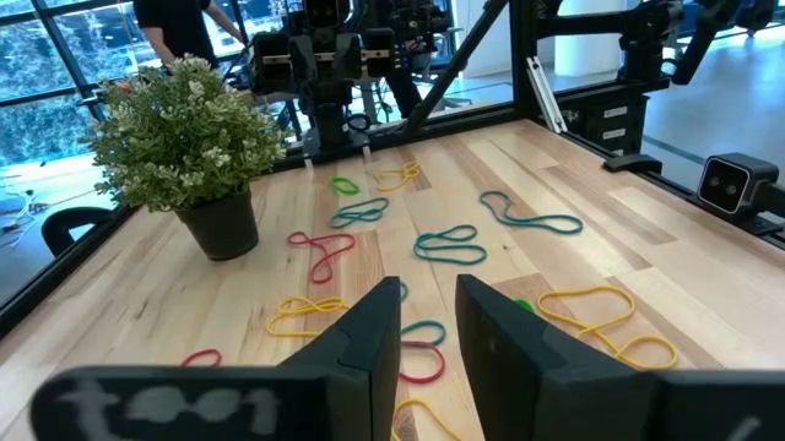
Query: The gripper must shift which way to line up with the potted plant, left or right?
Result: left
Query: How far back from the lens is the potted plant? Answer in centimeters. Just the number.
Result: 38.0
